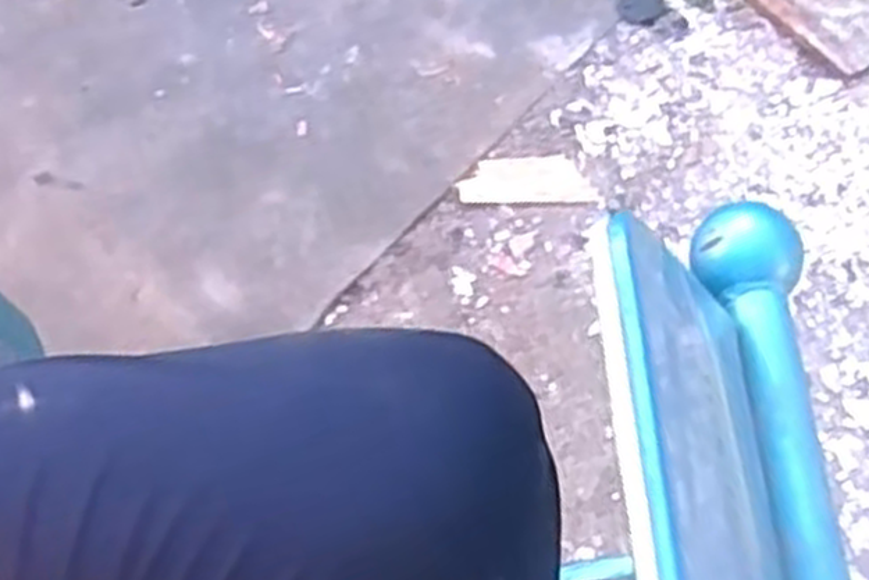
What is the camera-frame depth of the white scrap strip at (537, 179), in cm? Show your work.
Opposite edges: (457, 190), (596, 188)
Real size across the view ≈ 16.2 cm
Apparent size = sqrt((596 - 457)^2 + (190 - 188)^2) = 139 px
Focal length ≈ 1100 px
Distance = focal length * real size / apparent size = 1100 * 16.2 / 139 = 128.2 cm
